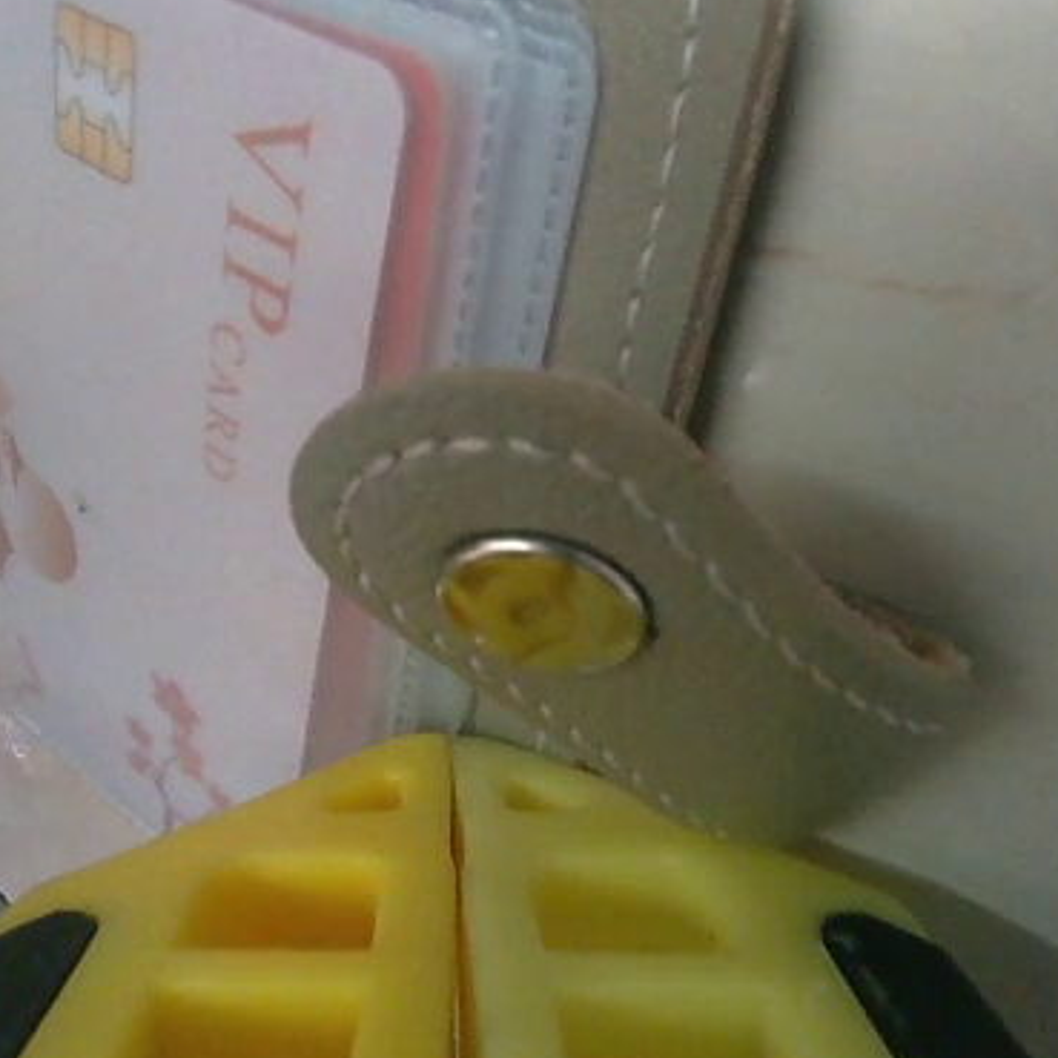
In real life, the snap strap is about 4 cm long.
